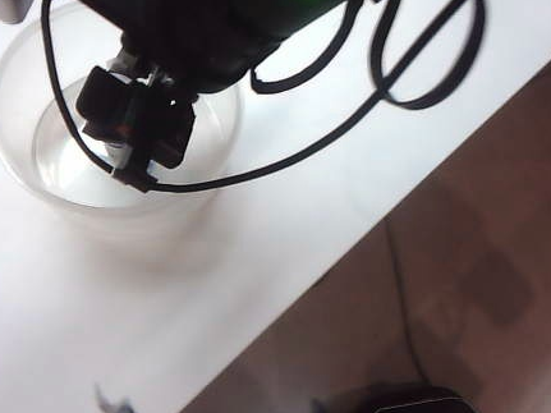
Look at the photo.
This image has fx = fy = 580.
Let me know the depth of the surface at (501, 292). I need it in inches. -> Roughly 47.2 inches
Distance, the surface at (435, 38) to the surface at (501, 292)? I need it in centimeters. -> Roughly 83.3 centimeters
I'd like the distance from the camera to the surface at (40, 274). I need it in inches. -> Roughly 15.7 inches
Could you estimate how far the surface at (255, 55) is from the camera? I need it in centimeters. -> Roughly 27.6 centimeters
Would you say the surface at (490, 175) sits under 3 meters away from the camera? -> Yes
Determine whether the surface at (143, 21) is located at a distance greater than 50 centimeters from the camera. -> No
